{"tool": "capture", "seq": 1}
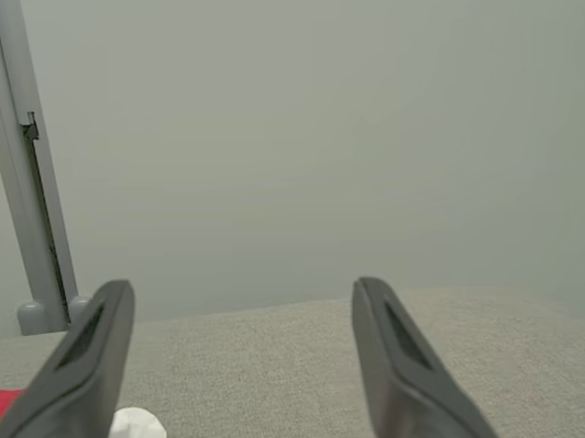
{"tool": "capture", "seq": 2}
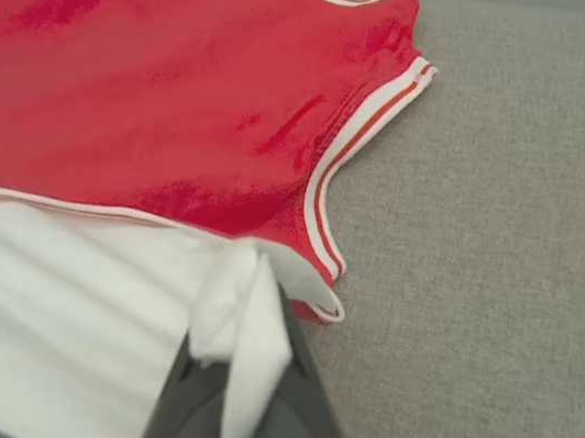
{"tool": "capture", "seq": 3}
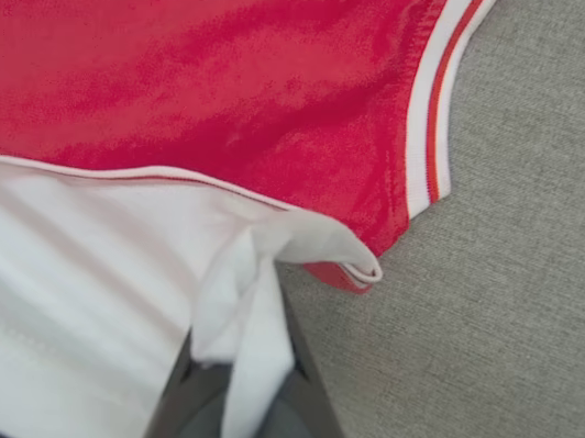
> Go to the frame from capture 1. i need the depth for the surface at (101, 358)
About 7.9 cm.
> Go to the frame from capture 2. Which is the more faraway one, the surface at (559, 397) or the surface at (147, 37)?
Farther: the surface at (147, 37)
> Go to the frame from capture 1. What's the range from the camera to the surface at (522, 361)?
Looks like 37.8 cm.
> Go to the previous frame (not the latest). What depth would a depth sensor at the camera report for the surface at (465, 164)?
28.4 cm.
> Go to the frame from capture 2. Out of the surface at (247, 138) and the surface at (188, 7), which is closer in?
The surface at (247, 138), by the look of it.
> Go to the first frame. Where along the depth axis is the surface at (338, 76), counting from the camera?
It's 70.8 cm away.
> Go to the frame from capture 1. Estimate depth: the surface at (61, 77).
That's 63.6 cm.
